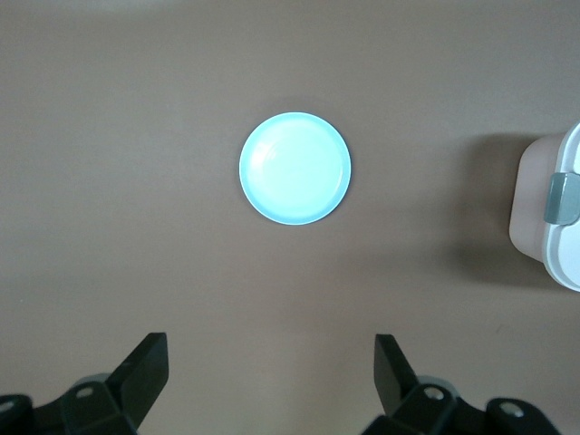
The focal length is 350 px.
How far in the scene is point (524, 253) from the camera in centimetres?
56.8

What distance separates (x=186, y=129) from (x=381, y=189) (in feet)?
1.145

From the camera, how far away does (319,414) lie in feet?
2.167

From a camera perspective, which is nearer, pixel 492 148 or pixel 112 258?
pixel 492 148

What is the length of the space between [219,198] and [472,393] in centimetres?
58.0

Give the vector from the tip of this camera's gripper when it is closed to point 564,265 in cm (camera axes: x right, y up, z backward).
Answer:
(35.9, 0.6, -28.3)

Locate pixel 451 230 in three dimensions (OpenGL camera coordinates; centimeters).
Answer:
(27.3, -1.6, -60.1)

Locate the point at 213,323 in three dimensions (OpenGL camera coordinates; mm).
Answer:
(-146, -189, -646)

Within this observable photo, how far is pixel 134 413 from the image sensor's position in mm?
126

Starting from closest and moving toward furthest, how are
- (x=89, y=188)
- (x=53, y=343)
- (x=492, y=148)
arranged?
(x=492, y=148)
(x=89, y=188)
(x=53, y=343)

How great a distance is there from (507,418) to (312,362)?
59.2 cm

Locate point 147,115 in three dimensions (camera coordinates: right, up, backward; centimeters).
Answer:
(-25.0, 18.2, -60.1)

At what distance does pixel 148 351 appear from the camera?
132 millimetres

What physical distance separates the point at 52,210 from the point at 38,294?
16.4cm

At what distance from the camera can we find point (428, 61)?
56.6 cm

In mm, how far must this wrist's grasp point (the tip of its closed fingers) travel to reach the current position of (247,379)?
552

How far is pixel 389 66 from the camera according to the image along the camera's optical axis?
0.570 m

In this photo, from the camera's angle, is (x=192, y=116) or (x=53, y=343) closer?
(x=192, y=116)

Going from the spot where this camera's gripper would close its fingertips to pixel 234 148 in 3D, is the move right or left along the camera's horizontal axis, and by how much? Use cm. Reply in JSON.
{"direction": "left", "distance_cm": 9.0}

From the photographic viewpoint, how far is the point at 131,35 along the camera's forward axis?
58.4cm

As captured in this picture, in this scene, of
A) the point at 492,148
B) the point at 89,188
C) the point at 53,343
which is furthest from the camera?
the point at 53,343

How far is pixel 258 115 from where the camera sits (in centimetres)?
59.1

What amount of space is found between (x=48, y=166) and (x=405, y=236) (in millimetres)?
644

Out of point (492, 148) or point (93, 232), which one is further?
point (93, 232)

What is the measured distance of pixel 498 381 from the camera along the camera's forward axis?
2.078 ft

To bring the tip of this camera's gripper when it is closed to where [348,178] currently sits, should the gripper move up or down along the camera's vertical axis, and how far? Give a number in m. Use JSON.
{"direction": "up", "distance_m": 0.133}

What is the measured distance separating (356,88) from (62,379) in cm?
77.2
